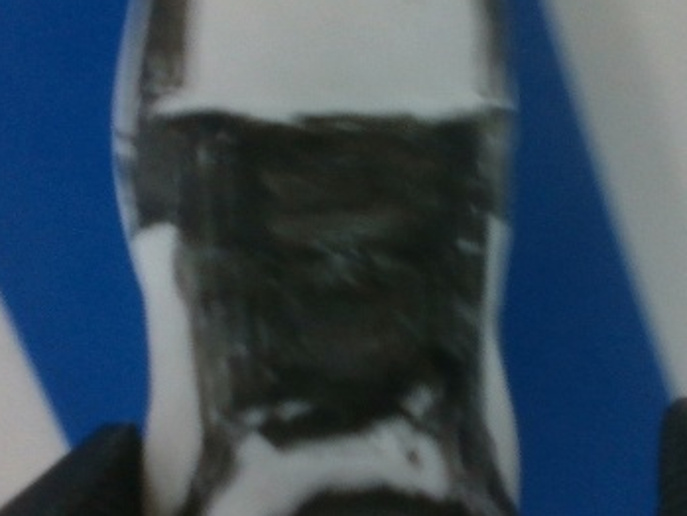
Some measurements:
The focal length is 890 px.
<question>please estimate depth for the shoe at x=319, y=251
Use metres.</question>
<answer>Roughly 0.094 m from the viewpoint.</answer>
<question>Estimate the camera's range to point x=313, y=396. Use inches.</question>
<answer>3.6 in from the camera.</answer>
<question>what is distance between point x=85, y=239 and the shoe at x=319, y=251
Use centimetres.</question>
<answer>I'd say 7.4 cm.</answer>
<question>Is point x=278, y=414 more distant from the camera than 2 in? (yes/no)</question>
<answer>Yes</answer>
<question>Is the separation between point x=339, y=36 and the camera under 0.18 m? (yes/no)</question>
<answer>Yes</answer>
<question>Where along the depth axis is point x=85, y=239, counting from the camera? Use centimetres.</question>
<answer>The depth is 15.5 cm.</answer>
